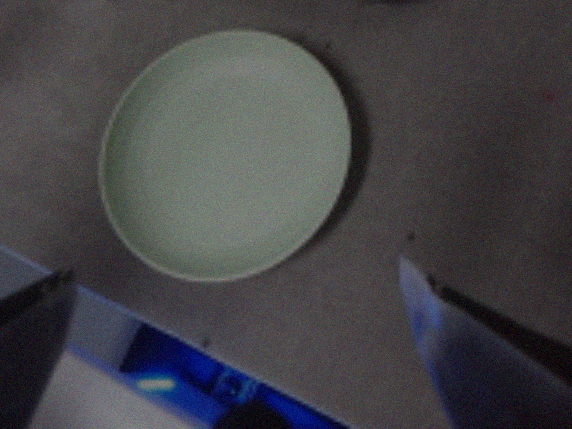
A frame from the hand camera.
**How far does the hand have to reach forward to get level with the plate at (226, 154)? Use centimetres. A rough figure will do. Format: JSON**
{"result_cm": 24}

